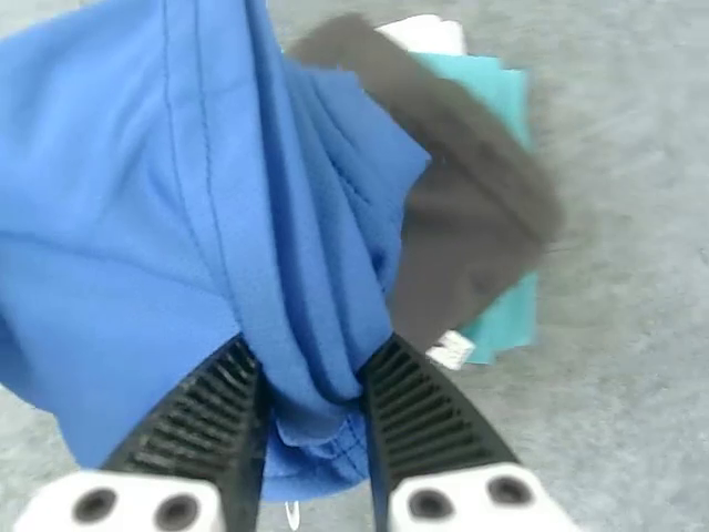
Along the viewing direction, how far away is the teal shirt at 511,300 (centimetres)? 24.4cm.
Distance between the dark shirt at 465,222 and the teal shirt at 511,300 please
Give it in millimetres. 45mm.
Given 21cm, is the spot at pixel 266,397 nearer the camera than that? Yes.
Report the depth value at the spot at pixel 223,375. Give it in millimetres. 105mm.
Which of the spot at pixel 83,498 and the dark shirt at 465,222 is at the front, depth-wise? The spot at pixel 83,498.
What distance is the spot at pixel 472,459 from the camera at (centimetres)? 8.6cm.
